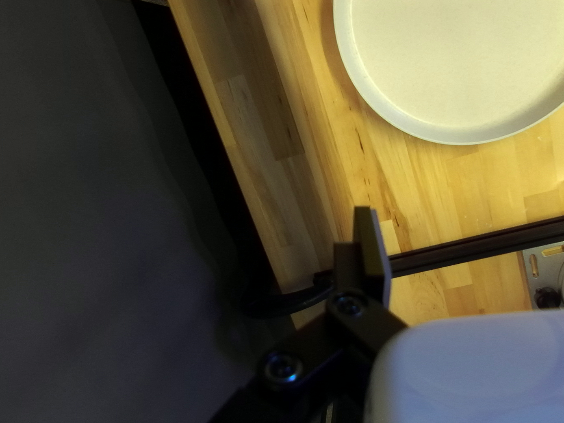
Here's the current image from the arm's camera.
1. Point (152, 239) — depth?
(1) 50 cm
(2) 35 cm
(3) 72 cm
(1) 50 cm
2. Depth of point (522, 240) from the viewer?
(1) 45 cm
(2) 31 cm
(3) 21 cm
(1) 45 cm
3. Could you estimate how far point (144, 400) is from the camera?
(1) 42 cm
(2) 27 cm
(1) 42 cm
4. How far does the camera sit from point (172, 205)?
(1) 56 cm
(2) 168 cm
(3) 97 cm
(1) 56 cm
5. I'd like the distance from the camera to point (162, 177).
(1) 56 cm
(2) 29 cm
(1) 56 cm
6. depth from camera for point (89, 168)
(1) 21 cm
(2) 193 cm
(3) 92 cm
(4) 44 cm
(4) 44 cm
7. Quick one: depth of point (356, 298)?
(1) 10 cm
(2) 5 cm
(1) 10 cm
